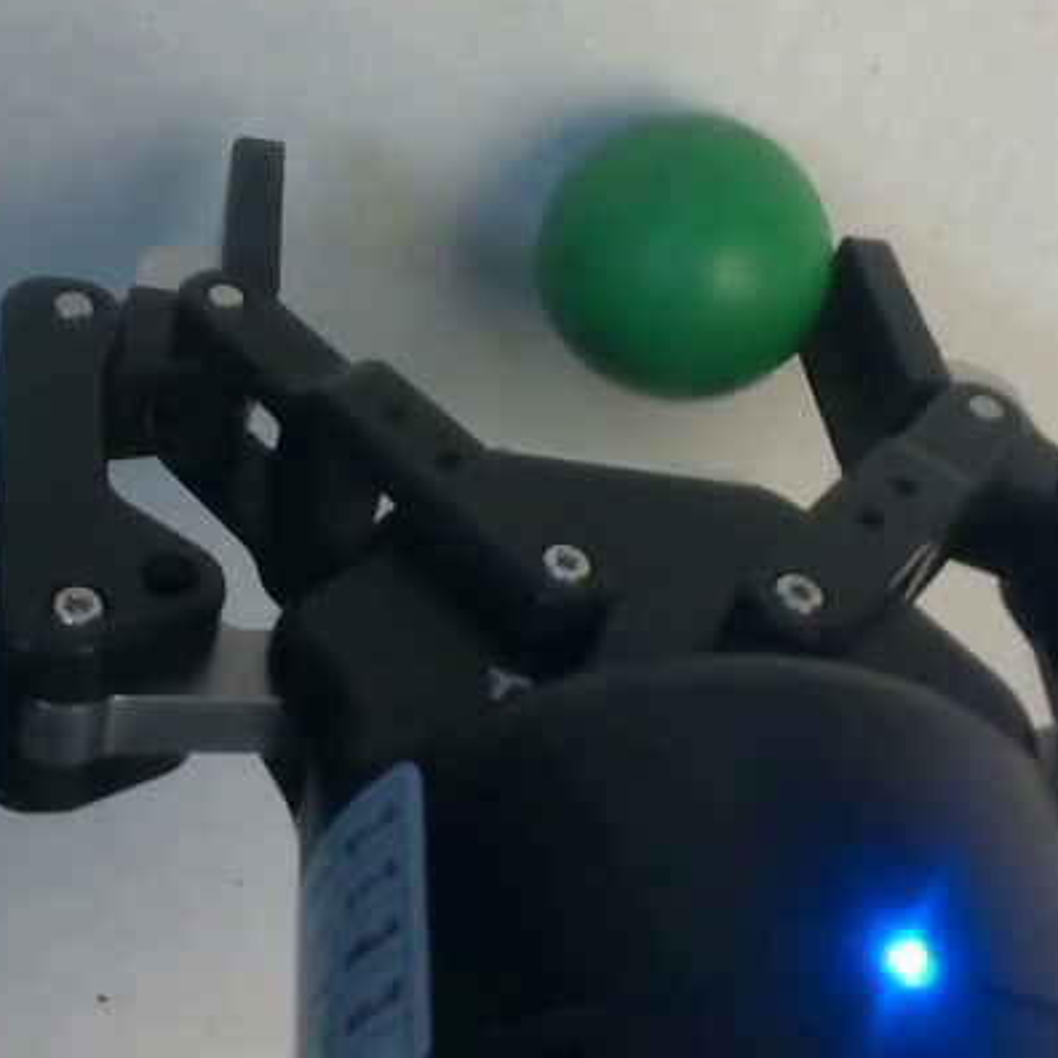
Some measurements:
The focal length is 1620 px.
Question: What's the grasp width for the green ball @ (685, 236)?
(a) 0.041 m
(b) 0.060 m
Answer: a

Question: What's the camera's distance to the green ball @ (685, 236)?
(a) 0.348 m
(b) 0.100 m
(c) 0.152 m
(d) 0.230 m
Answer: d

